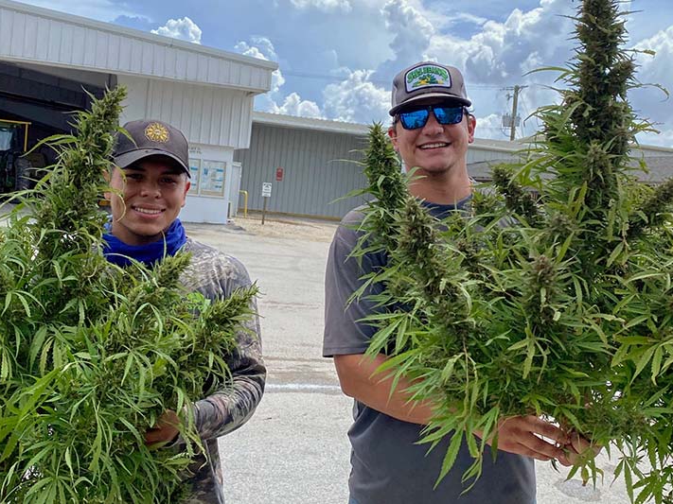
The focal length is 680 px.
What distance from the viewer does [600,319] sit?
1.27 meters

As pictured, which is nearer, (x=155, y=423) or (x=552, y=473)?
(x=155, y=423)

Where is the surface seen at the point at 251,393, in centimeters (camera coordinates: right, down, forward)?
(-26, 44, 212)

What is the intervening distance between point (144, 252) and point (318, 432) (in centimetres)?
376

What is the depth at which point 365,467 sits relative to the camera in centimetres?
212

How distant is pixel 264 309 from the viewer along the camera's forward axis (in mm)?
10459

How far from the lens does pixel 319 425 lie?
19.0 ft

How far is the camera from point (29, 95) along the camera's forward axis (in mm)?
26166

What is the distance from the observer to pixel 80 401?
4.37 feet

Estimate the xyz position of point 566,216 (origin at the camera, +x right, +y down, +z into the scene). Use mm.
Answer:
(431, -67, 1279)

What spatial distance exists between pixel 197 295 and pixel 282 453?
3513mm

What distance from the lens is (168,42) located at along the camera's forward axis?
20.7m

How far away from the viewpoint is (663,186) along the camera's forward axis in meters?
1.33

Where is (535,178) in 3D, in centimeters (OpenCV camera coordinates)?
(42, -16, 145)

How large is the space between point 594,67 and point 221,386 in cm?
126

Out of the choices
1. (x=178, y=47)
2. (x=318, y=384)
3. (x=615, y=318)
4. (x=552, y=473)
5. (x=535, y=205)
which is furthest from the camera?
(x=178, y=47)

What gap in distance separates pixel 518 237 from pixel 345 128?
31997mm

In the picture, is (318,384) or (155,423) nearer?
(155,423)

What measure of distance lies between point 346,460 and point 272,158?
29878mm

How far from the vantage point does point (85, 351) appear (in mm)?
1468

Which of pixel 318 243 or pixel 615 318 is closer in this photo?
pixel 615 318

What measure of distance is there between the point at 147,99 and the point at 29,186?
69.8 feet

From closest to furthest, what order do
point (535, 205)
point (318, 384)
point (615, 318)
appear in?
point (615, 318), point (535, 205), point (318, 384)
